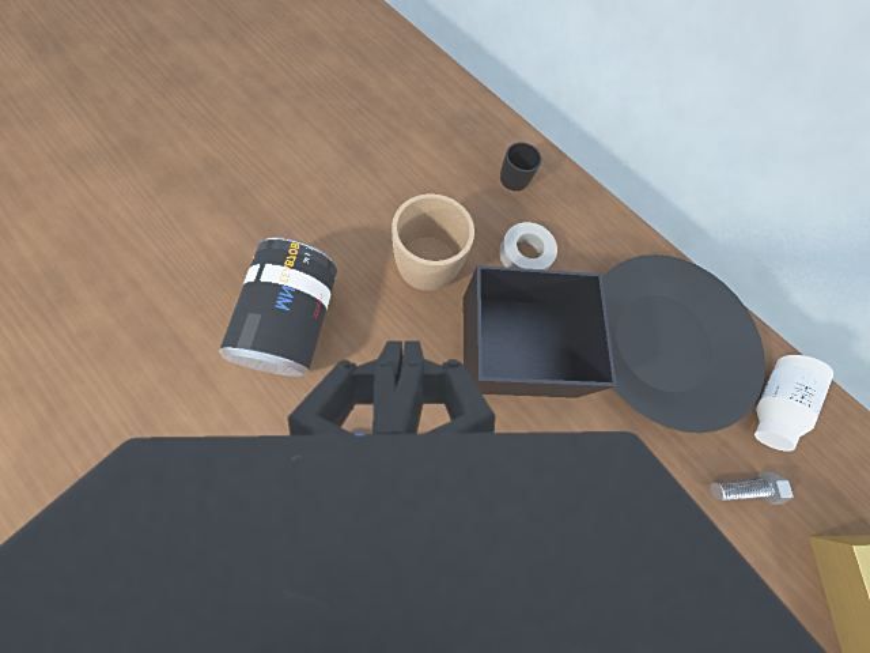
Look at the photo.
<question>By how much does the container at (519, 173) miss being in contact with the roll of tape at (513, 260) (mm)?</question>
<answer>About 55 millimetres</answer>
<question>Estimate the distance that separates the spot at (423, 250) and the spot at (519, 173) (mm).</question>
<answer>About 144 millimetres</answer>
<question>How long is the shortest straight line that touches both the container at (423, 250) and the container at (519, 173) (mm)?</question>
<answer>About 104 millimetres</answer>
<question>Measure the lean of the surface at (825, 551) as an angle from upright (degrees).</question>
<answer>About 0°</answer>
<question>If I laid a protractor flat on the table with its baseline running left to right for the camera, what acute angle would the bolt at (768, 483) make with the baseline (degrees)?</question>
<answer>About 2°</answer>
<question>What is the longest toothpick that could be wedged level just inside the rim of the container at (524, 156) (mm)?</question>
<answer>About 38 millimetres</answer>
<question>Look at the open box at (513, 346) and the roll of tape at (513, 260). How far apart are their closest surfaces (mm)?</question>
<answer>About 28 millimetres</answer>
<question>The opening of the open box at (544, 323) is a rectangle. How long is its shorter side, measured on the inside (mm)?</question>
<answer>About 99 millimetres</answer>
